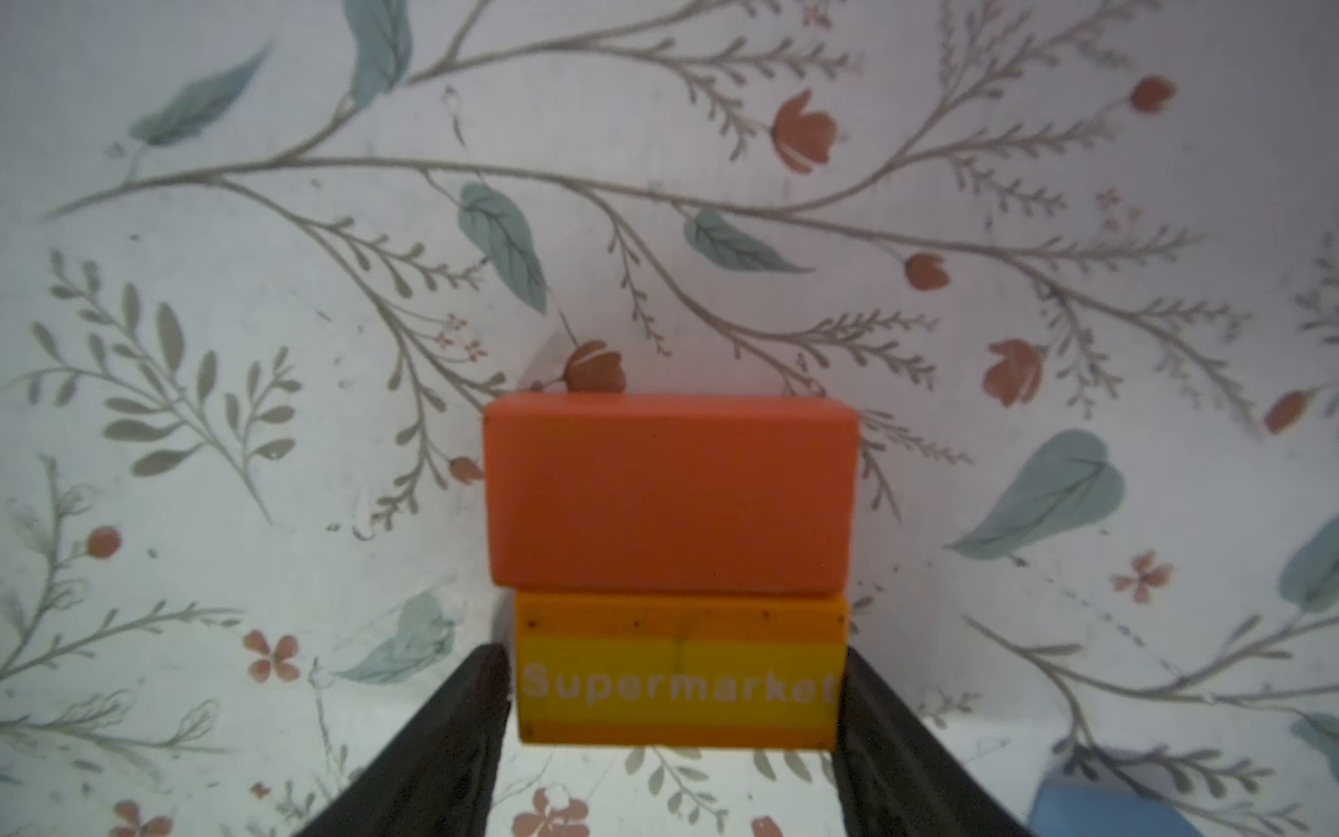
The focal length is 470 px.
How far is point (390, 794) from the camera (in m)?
0.059
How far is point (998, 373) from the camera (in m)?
0.087
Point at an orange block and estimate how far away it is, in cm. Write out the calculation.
Pixel: (644, 492)
Endpoints: (487, 490), (853, 497)
Size in the image = sqrt((853 - 487)^2 + (497 - 490)^2) = 366 px
Actual size ≈ 5.9 cm
Distance = focal length * actual size / size in the image = 470 * 5.9 / 366 = 7.6 cm
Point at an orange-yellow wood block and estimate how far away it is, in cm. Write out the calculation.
Pixel: (634, 669)
Endpoints: (517, 668), (842, 672)
Size in the image = sqrt((842 - 517)^2 + (672 - 668)^2) = 325 px
Actual size ≈ 5.6 cm
Distance = focal length * actual size / size in the image = 470 * 5.6 / 325 = 8.1 cm
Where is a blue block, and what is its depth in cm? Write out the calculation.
Pixel: (1071, 809)
Endpoints: (1033, 809), (1174, 809)
Size in the image = 1174 - 1033 = 141 px
Actual size ≈ 2.9 cm
Distance = focal length * actual size / size in the image = 470 * 2.9 / 141 = 9.7 cm
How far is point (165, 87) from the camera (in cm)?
7.9
